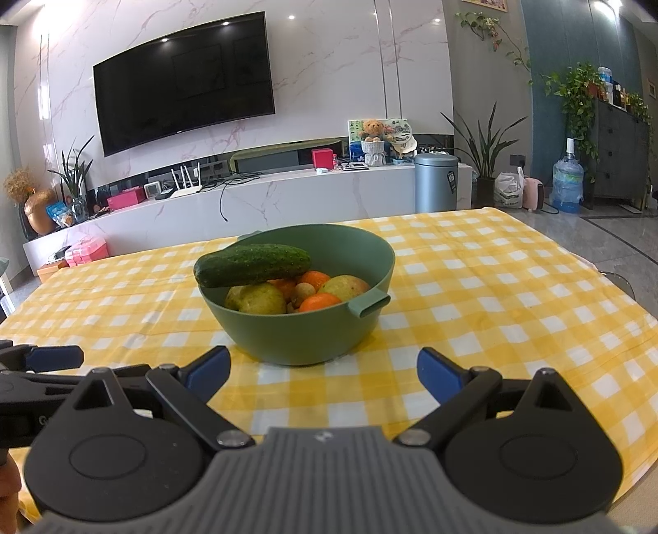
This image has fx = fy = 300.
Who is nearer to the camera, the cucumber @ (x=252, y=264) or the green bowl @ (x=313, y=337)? The green bowl, I think.
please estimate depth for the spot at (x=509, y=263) Its depth is about 40.9 cm.
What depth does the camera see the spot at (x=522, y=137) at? The spot at (x=522, y=137) sits about 183.8 cm away.
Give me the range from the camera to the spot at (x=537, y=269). Depth: 38.2 cm.
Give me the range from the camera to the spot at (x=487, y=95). I'd say 169.1 cm.
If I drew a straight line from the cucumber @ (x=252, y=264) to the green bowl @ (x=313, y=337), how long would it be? Around 9.6 cm.
